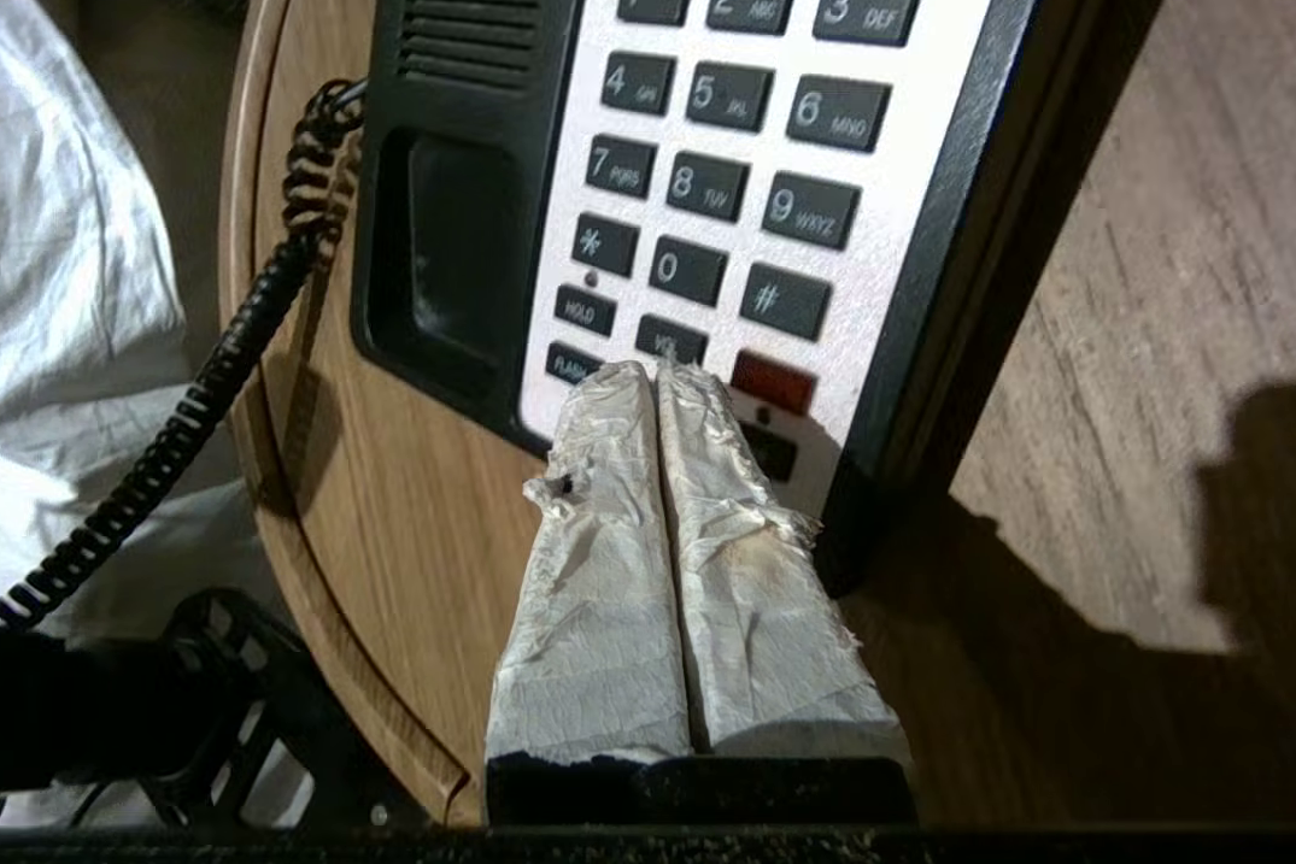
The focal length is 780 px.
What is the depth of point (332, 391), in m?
0.272
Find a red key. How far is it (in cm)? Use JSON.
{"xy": [774, 382], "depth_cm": 12.9}
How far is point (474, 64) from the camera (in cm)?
16.3
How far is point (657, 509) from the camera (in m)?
0.093
